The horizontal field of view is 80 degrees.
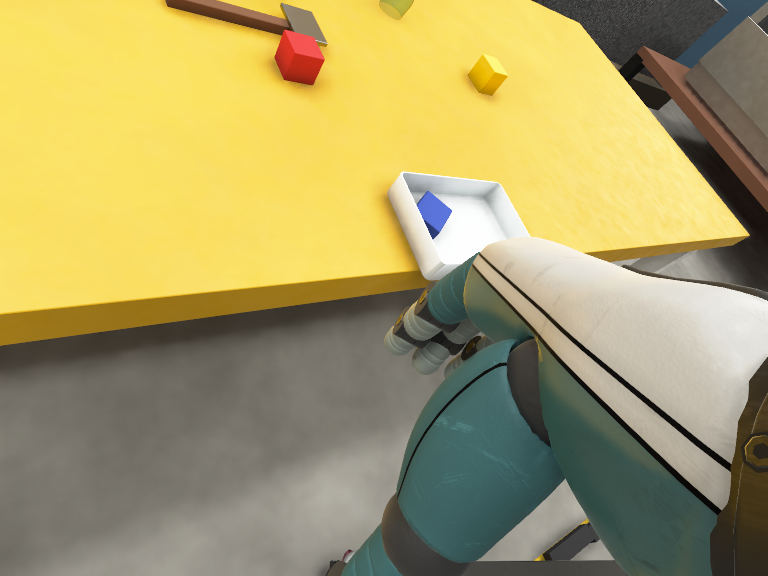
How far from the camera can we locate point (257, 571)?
1.03 metres

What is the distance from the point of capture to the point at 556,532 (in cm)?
149.9

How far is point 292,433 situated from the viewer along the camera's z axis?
1.24 meters

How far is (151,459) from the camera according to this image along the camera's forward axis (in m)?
1.04

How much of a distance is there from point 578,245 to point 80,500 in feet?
3.73

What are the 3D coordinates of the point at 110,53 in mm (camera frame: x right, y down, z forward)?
(-334, -287, 562)

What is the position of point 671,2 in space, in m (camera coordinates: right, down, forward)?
(2.482, -2.465, 3.970)

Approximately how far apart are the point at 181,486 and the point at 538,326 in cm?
116.5

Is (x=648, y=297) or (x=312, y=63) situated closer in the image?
(x=648, y=297)

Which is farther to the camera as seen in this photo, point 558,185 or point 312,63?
point 558,185

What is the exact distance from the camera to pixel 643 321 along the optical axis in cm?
6.7

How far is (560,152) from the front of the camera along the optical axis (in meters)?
1.11

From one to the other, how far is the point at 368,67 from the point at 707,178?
5.24m

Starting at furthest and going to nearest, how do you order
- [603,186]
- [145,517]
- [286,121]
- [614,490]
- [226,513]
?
[603,186] > [226,513] > [145,517] > [286,121] > [614,490]

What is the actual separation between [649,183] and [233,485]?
137.9 centimetres

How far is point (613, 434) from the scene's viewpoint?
6.1 cm

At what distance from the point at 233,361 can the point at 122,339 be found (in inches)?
10.81

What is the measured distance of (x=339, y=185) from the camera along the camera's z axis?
2.121 ft

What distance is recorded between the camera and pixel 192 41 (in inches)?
25.57

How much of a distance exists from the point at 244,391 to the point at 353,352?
1.218ft

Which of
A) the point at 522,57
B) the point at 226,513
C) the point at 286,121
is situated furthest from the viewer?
the point at 522,57

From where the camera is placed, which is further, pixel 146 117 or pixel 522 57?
pixel 522 57

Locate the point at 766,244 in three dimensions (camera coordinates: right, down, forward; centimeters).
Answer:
(382.1, -43.5, 459.4)
